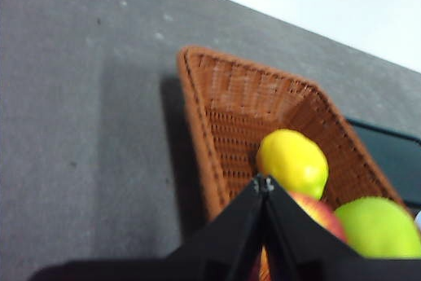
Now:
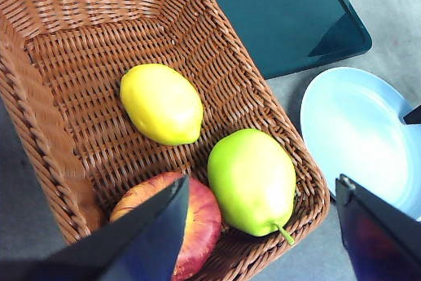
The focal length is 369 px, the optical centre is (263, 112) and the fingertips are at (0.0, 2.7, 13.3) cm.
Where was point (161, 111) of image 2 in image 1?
[296, 159]
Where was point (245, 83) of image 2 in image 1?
[364, 173]
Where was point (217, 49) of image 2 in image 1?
[339, 146]
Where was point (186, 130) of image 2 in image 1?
[313, 183]
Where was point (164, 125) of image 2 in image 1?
[296, 172]
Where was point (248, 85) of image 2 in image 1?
[367, 175]
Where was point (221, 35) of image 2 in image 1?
[343, 135]
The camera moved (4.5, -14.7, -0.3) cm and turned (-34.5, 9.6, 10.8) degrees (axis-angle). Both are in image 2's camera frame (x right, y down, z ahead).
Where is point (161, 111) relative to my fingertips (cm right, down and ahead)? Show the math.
In image 1: (296, 159)
Lens distortion: small
Corrected for the turn = (296, 159) rotated by (34.5, -9.6, -10.8) degrees = (218, -79)
Shift in y = -79 - 111 = -190 px
Pixels from centre = -79 - 112 = -191 px
Depth = (focal length × move down - pixels from centre × move ahead) / shift = (369 × (-14.7) - (-191) × (-0.3)) / (-190) = (-5424.3 - 57.3) / (-190) = -5481.6 / (-190) = 28.9 cm
Right of the camera = (x - centre x) × depth / focal length = (161 - 263) × 28.9 / 369 = -8.0 cm
Down from the camera = (y - centre y) × depth / focal length = (111 - 112) × 28.9 / 369 = -0.1 cm
Offset = (right, down, depth) - fingertips = (-8.0, -0.1, 28.9) - (0.0, 2.7, 13.3) = (-8.0, -2.8, 15.6) cm
Between the fingers? no
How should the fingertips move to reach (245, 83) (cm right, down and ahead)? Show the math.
In image 1: (364, 173)
Lens distortion: small
Corrected for the turn = (364, 173) rotated by (34.5, -9.6, -10.8) degrees = (293, -75)
Shift in y = -75 - 83 = -158 px
Pixels from centre = -75 - 112 = -187 px
Depth = (focal length × move down - pixels from centre × move ahead) / shift = (369 × (-14.7) - (-187) × (-0.3)) / (-158) = (-5424.3 - 56.1) / (-158) = -5480.4 / (-158) = 34.7 cm
Right of the camera = (x - centre x) × depth / focal length = (245 - 263) × 34.7 / 369 = -1.7 cm
Down from the camera = (y - centre y) × depth / focal length = (83 - 112) × 34.7 / 369 = -2.7 cm
Offset = (right, down, depth) - fingertips = (-1.7, -2.7, 34.7) - (0.0, 2.7, 13.3) = (-1.7, -5.4, 21.4) cm
Between the fingers? no
